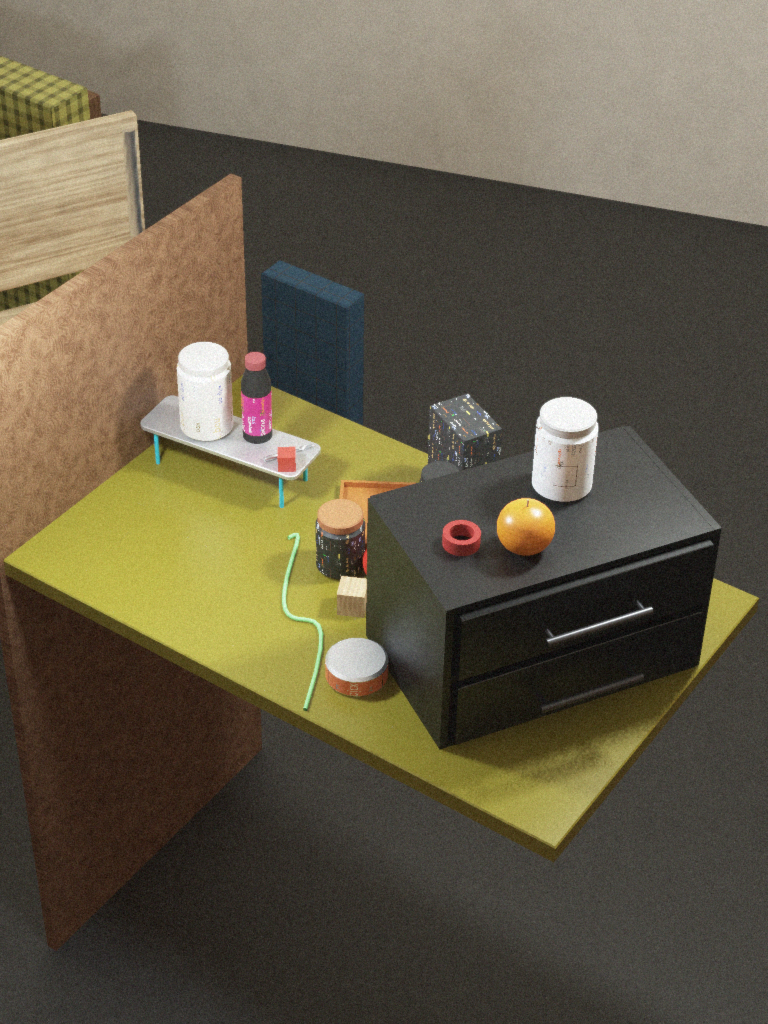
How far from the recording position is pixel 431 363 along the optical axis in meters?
4.735

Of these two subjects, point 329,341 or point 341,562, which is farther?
point 329,341

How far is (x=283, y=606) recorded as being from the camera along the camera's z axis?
2.732 meters

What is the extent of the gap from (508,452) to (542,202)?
1.122 m

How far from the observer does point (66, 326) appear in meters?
2.721

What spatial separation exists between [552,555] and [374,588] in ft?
0.904

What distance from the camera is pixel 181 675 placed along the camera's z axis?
3.373 m

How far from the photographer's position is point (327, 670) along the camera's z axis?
2605 mm

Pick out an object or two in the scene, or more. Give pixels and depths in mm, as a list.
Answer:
- jar [340,539]: 2730 mm

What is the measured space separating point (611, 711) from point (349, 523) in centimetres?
45.2

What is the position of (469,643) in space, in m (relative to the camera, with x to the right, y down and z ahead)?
(0.106, 0.163, 2.412)

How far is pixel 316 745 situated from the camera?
375.6 cm

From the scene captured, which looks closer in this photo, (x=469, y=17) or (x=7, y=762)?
(x=7, y=762)

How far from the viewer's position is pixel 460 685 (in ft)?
8.075

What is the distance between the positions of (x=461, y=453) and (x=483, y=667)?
44.3 centimetres

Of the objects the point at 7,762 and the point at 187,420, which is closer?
the point at 187,420

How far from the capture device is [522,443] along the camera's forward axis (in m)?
4.497

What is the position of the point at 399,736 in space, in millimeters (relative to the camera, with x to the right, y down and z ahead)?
(20, 294, 2550)
